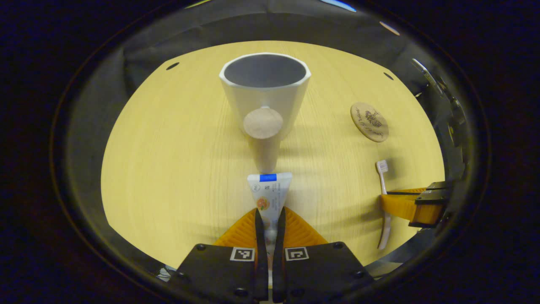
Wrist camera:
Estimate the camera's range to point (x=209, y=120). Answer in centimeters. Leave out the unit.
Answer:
19.6
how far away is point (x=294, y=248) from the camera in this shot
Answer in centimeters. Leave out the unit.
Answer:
6.3
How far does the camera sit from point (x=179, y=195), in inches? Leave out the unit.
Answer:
6.0
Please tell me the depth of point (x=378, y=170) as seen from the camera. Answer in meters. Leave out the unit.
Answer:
0.170
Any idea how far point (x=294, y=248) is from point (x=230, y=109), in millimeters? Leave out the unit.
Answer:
220
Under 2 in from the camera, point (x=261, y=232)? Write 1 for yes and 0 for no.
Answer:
0
